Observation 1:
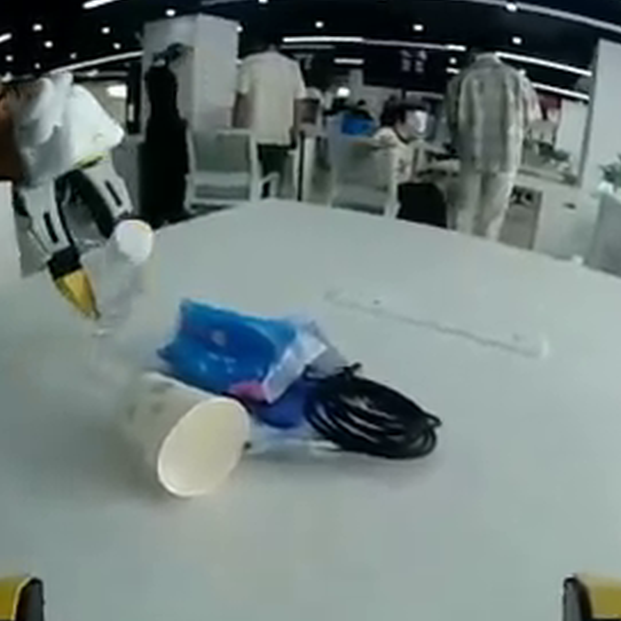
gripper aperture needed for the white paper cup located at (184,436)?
About 86 mm.
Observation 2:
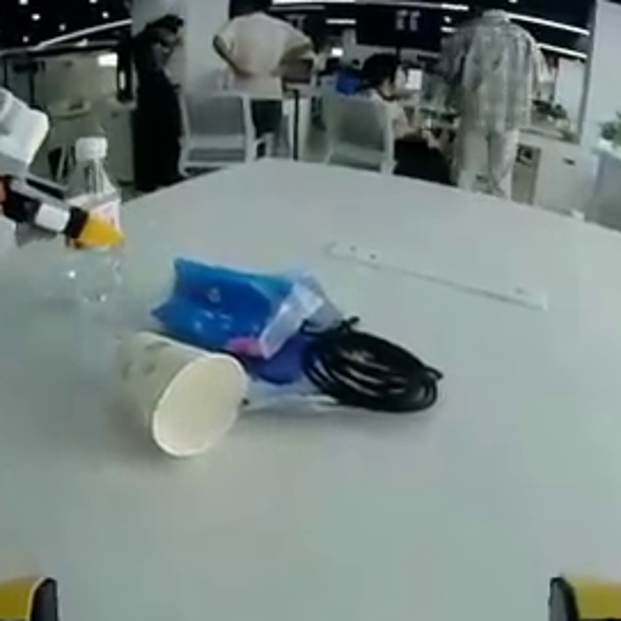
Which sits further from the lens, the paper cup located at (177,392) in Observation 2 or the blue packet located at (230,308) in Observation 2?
The blue packet.
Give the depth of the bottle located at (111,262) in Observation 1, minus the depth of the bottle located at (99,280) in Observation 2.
-129 mm.
